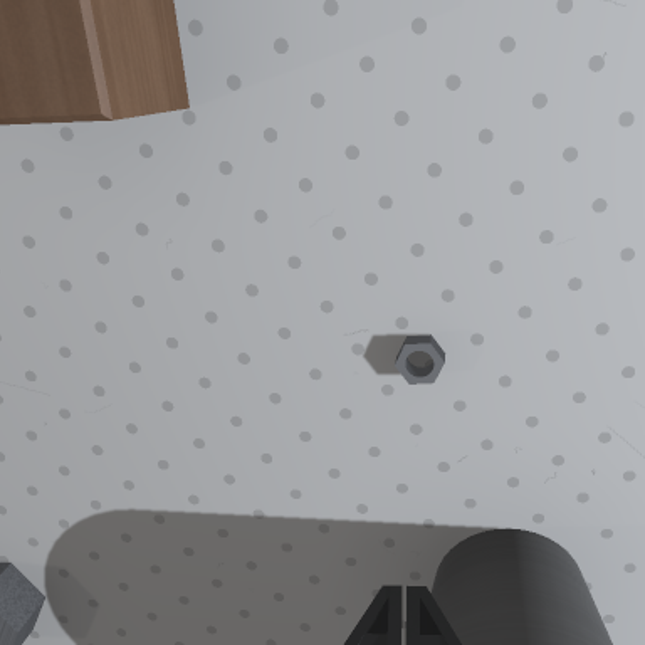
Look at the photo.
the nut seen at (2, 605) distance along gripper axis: 8cm
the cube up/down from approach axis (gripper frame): up: 8cm
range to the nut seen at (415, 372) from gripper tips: 9cm
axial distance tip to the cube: 7cm
